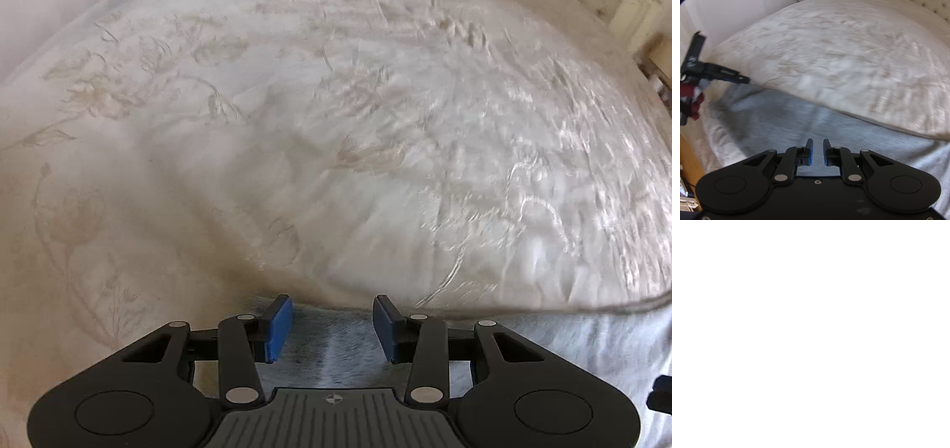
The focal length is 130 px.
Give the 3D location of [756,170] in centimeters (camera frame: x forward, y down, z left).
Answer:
(6.0, 3.1, 3.5)

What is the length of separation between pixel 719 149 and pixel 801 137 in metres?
0.20

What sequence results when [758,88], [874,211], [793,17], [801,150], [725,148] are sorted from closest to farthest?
[874,211] → [801,150] → [725,148] → [758,88] → [793,17]

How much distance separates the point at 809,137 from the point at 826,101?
0.08 metres

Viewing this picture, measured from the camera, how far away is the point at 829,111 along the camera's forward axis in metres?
0.24

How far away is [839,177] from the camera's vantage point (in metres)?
0.06

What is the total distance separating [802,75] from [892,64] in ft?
0.85

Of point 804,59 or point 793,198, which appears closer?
point 793,198

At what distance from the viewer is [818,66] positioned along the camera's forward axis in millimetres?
293

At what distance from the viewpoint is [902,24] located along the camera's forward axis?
44.3cm

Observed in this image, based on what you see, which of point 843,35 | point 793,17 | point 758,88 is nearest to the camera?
point 758,88

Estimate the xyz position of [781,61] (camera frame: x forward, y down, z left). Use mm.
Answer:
(310, -149, 100)

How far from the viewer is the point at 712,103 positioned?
267 millimetres

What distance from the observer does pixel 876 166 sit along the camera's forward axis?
6.7 centimetres

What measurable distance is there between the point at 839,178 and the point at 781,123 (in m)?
0.19

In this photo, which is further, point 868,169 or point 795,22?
point 795,22

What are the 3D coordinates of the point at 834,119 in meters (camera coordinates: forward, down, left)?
(0.229, 0.007, -0.030)

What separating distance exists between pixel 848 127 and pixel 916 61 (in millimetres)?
371

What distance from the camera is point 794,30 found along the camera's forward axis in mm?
389

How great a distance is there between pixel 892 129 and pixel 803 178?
0.705 ft

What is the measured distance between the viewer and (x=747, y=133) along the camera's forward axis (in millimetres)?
226

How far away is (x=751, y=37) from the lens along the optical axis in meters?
0.40
